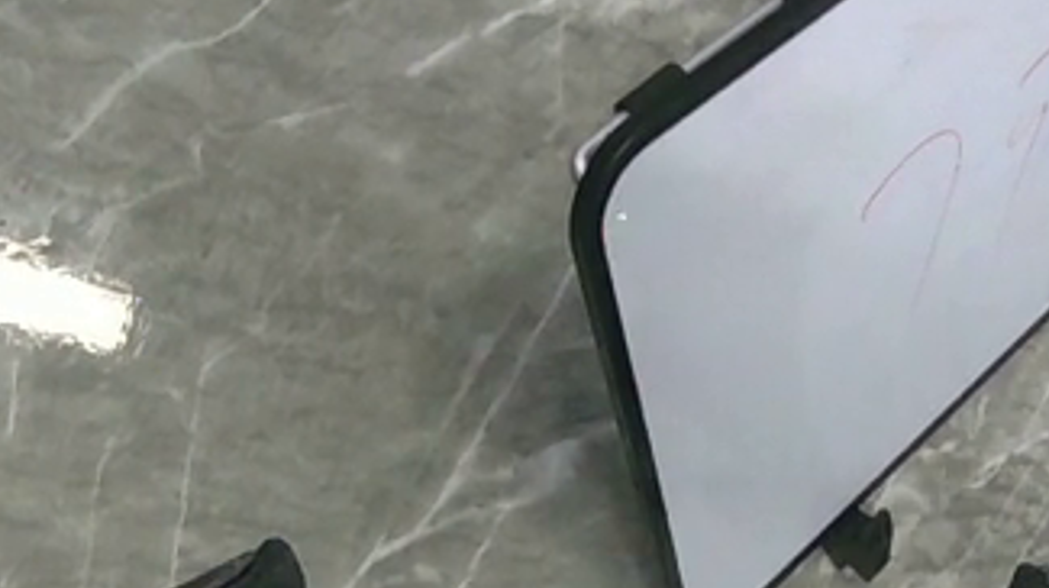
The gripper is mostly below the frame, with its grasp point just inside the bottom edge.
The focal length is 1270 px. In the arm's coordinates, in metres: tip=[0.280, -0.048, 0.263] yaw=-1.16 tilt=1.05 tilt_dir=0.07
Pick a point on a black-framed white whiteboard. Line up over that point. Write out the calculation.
Black-framed white whiteboard: pixel (837, 214)
Where the gripper would land: (259, 547)
Gap right in the picture ≈ 0.120 m
Gap up in the picture ≈ 0.088 m
Picture right, in the arm's axes = (cos(yaw), sin(yaw)) = (cos(-1.16), sin(-1.16)) = (0.399, -0.917)
Picture up, in the arm's axes = (-sin(yaw), cos(yaw)) = (0.917, 0.399)
Move = gap right × picture right + gap up × picture up = 0.120 × (0.399, -0.917) + 0.088 × (0.917, 0.399) = (0.129, -0.075) m
Target = tip + move = (0.280, -0.048) + (0.129, -0.075) = (0.409, -0.123) m
Distance to move = √(0.129² + (-0.075)²) = 0.149 m
Lined up already (within 0.02 m)? 0.149 ≥ 0.02, so no
